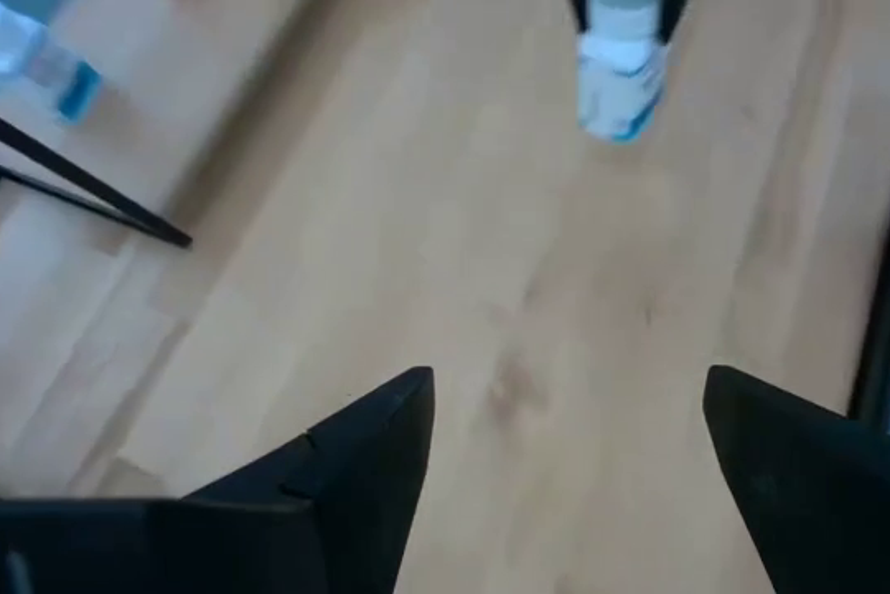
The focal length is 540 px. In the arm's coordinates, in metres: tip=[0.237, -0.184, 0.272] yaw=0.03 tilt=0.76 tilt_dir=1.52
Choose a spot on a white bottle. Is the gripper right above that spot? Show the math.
White bottle: at (620, 48)
Where the gripper would land: (501, 492)
Error right in the image ≈ 0.050 m
Error up in the image ≈ 0.197 m
Image right, in the arm's axes = (cos(yaw), sin(yaw)) = (cos(0.03), sin(0.03)) = (1.000, 0.030)
Image up, in the arm's axes = (-sin(yaw), cos(yaw)) = (-0.030, 1.000)
Move = error right · image right + error up · image up = 0.050 · (1.000, 0.030) + 0.197 · (-0.030, 1.000) = (0.044, 0.199) m
Goal = tip + move = (0.237, -0.184) + (0.044, 0.199) = (0.281, 0.015) m
Length of the move = √(0.044² + 0.199²) = 0.204 m
Lined up (within 0.02 m)? 0.204 ≥ 0.02, so no
